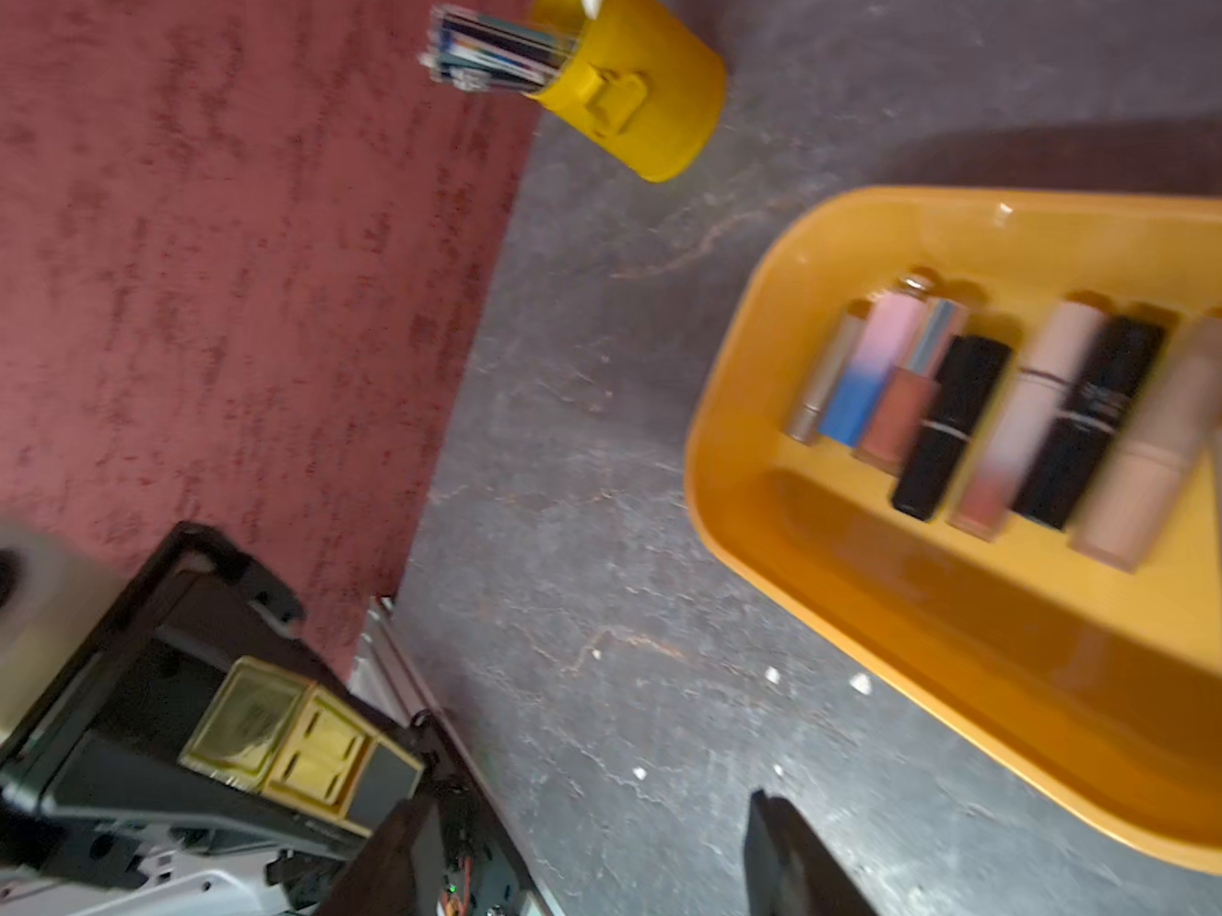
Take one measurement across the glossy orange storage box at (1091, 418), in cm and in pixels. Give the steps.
Actual size ≈ 17.7 cm
Endpoints: (1074, 813), (1101, 197)
Size in the image = √((1101 − 1074)² + (813 − 197)²) = 617 px
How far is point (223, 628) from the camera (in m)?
0.20
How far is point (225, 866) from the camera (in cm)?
39.8
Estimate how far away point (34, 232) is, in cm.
50.9
